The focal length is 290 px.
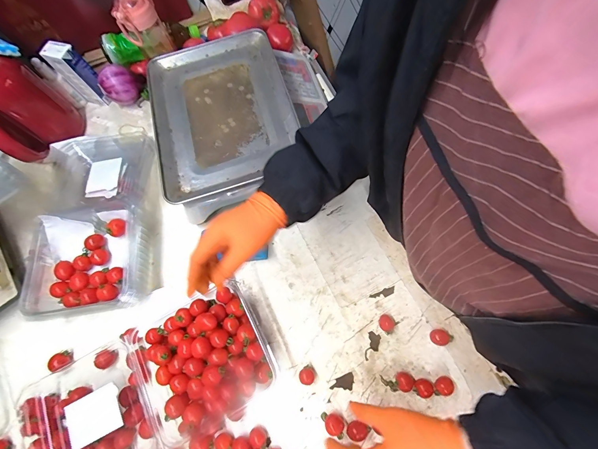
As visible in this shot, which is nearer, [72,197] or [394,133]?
[394,133]

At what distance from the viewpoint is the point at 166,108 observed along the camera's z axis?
0.52 m

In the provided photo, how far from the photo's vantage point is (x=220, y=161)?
0.47 m

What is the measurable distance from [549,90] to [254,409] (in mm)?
487

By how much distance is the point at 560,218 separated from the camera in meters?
0.15

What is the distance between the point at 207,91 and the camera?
0.53m

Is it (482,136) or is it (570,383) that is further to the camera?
(570,383)

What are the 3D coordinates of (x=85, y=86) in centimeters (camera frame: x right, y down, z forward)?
(-46.7, -30.1, 63.8)

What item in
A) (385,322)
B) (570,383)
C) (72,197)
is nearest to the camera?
(570,383)

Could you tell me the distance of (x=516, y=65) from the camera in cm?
16.0

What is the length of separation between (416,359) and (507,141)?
1.222ft

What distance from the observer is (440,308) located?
0.46m

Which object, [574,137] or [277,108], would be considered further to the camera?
[277,108]

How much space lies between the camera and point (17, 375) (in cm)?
49.3

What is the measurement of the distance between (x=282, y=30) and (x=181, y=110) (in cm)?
31.4

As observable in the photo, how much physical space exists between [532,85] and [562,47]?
1.9 centimetres

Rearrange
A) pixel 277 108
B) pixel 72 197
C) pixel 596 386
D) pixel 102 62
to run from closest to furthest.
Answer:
pixel 596 386, pixel 277 108, pixel 72 197, pixel 102 62

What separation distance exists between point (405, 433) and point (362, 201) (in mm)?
346

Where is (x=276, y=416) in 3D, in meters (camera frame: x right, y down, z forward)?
(-0.033, 0.285, 0.432)

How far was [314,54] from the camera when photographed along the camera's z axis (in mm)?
667

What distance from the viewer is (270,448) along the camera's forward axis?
0.42m

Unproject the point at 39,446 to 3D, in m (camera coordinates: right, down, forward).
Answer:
(-0.388, 0.331, 0.436)

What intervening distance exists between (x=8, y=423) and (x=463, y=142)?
0.73 meters
